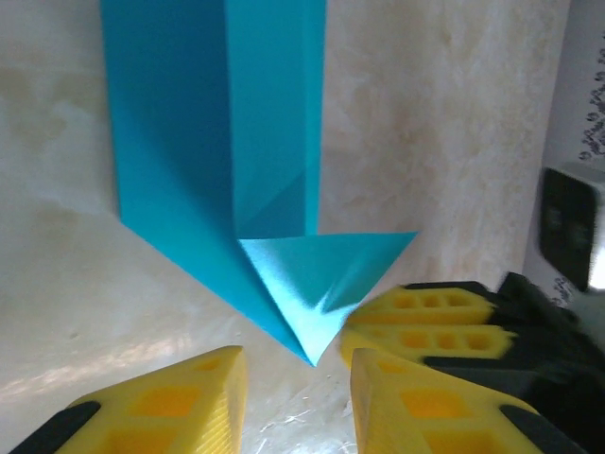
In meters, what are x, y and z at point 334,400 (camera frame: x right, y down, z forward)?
(0.024, 0.108, 0.235)

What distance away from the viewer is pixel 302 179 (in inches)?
6.97

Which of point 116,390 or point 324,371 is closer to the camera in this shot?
point 116,390

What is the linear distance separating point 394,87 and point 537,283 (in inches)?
21.74

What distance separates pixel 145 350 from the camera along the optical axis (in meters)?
0.134

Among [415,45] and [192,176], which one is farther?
[415,45]

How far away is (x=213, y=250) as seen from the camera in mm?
146

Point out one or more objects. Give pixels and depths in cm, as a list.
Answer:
- table (132, 345): 13.1 cm

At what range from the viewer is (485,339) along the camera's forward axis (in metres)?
0.141

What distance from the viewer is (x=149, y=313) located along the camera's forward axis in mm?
133

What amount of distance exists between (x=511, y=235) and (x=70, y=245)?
528mm

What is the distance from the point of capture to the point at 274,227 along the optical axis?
16.8cm

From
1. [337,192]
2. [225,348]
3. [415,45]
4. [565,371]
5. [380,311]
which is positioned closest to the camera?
[225,348]

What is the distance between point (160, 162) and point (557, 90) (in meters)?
0.648

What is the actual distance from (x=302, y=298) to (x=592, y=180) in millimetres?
110

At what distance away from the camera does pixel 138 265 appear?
127mm

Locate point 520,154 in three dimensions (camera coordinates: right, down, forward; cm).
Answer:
(28.2, -9.5, 46.3)

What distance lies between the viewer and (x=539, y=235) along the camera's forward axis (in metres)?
0.161
